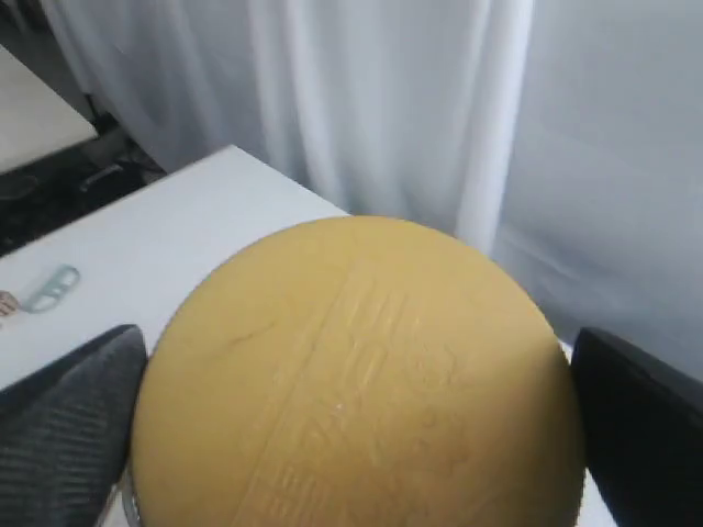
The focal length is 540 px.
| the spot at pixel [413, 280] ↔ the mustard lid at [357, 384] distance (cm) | 2.7 |
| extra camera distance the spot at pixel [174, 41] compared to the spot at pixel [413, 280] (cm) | 119.0 |
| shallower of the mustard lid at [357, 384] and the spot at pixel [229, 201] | mustard lid at [357, 384] |
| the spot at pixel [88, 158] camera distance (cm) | 267.7 |
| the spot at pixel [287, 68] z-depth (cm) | 105.2 |
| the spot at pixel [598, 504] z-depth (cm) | 59.1 |
